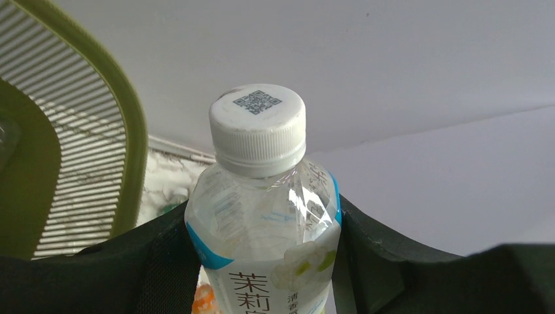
**Question:** Estimate depth: pixel 538,231. Give it in mm. Just the number.
**Answer:** 703

**Question:** Estimate the camera's range to pixel 263,244. Give it in mm. Just the number.
**Answer:** 92

**Question:** What's the distance between pixel 156,78 and pixel 263,244? Give it in mm. Just the number.
**Answer:** 400

**Question:** What's the camera depth reading for pixel 510,163? Give it in mm. Just the number.
**Answer:** 747

**Question:** Could you estimate how much farther pixel 447,201 is from the camera than pixel 127,227? Give it in mm. Just the number.
**Answer:** 574

**Question:** Depth ordering question: pixel 335,87 in front of pixel 156,78 relative to the camera?
**Answer:** no

